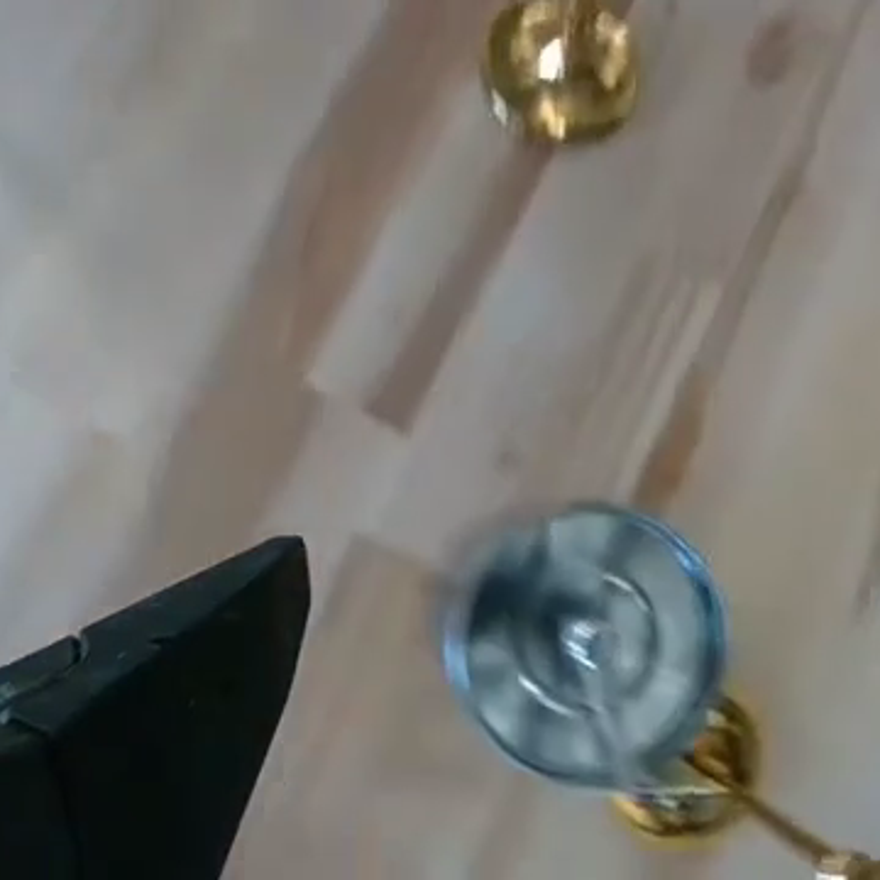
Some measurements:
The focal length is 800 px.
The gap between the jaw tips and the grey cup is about 11.5 cm.
